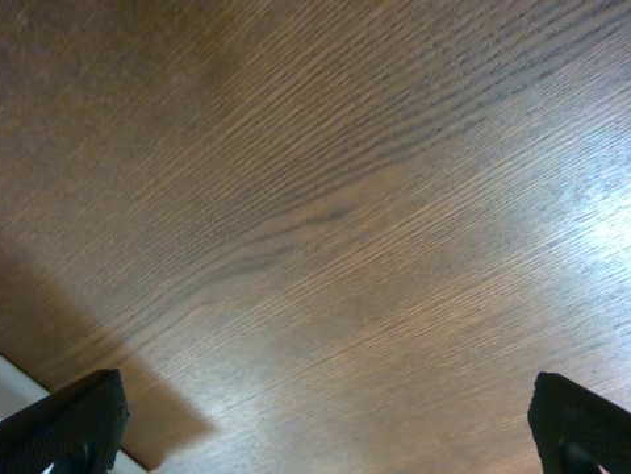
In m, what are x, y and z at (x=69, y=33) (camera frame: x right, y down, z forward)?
(-0.108, -0.089, 0.187)

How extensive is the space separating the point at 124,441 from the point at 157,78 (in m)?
0.276

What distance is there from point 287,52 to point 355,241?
0.098 meters

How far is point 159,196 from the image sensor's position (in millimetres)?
222

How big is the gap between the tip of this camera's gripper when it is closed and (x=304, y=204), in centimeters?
13.2

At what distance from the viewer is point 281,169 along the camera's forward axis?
208 millimetres

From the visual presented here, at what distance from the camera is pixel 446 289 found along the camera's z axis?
233mm

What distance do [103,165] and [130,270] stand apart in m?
0.064

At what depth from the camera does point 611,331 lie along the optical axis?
23.6 centimetres

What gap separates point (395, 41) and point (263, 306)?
15.6 cm

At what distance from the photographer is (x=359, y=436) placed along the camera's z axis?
0.300 metres

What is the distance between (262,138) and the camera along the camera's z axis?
20.2cm

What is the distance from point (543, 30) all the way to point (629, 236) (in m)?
0.112

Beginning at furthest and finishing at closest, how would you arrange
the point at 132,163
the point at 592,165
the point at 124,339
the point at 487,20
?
the point at 124,339 → the point at 132,163 → the point at 592,165 → the point at 487,20

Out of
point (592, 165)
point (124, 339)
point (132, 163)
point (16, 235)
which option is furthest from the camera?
point (124, 339)

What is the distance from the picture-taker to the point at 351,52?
180 millimetres

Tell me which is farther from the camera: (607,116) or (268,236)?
(268,236)

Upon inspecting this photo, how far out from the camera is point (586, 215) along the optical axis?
20.5cm

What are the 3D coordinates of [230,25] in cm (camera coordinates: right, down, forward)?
(-3.6, -8.9, 18.0)

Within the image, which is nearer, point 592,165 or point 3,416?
point 592,165

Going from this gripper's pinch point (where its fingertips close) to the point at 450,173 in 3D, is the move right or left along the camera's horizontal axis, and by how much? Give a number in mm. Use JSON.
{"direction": "right", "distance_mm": 63}

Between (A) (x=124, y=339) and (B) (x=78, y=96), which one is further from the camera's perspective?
(A) (x=124, y=339)

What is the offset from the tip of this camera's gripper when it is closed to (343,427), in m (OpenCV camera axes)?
(0.018, 0.098, 0.201)

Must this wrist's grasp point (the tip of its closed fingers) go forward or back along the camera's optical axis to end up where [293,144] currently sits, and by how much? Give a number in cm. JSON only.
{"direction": "forward", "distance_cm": 10.7}

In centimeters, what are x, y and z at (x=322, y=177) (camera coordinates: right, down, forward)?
(0.4, -2.9, 20.9)

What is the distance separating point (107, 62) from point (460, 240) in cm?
18.8

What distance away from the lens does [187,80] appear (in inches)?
7.57
